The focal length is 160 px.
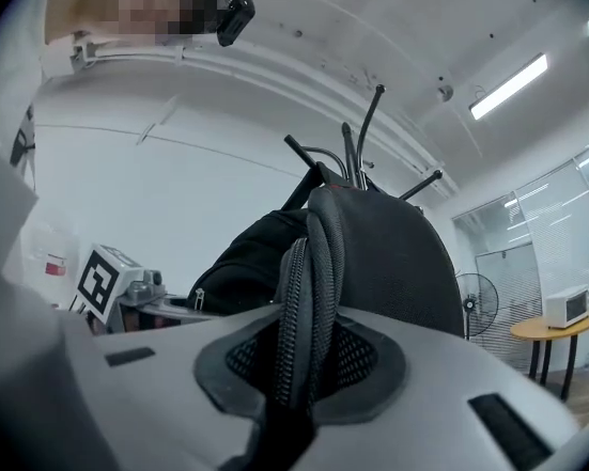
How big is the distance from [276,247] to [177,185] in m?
1.077

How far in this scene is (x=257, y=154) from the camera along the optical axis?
122.2 centimetres

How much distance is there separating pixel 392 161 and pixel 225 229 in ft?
7.586

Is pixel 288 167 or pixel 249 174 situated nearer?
pixel 249 174

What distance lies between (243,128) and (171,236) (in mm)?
1081

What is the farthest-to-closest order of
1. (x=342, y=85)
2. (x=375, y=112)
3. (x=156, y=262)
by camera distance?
(x=375, y=112) > (x=342, y=85) > (x=156, y=262)

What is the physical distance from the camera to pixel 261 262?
192 millimetres

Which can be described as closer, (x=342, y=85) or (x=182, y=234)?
(x=182, y=234)

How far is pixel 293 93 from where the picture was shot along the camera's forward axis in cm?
108.9

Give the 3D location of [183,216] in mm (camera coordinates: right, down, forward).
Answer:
(-675, -111, 877)

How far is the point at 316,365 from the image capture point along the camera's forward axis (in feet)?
0.237

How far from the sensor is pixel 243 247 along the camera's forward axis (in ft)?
0.665

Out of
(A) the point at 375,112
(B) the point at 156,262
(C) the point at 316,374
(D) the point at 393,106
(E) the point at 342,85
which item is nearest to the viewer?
(C) the point at 316,374

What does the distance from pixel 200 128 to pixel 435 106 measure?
3016 mm

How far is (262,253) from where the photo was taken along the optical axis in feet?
0.649

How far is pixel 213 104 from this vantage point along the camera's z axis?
120.5cm

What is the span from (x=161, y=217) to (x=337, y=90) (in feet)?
5.208

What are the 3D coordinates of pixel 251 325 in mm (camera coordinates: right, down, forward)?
(-22, 45, 74)

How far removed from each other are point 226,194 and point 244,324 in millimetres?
1089

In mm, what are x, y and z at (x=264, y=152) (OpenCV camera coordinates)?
(-259, -700, 1258)

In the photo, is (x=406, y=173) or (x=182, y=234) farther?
(x=406, y=173)

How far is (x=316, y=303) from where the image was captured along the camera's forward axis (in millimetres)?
85

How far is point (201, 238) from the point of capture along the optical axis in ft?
2.909
